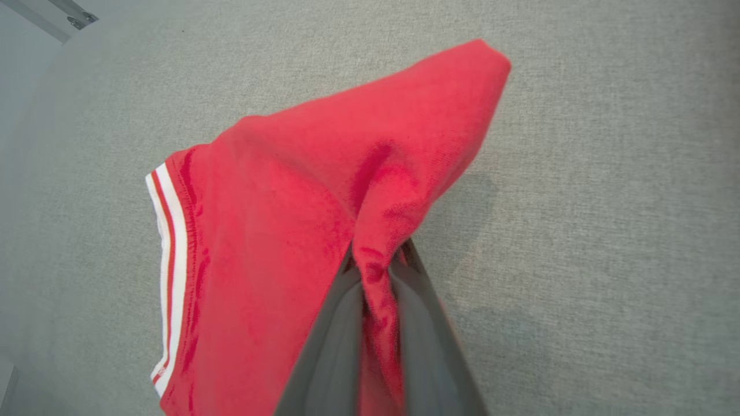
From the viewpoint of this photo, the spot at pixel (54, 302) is 0.251 metres away.
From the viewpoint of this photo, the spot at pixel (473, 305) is 0.150 metres away.
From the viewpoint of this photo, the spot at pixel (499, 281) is 0.150 metres away.
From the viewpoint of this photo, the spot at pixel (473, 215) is 0.162 metres away.
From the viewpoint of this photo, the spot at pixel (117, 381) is 0.215 metres away.
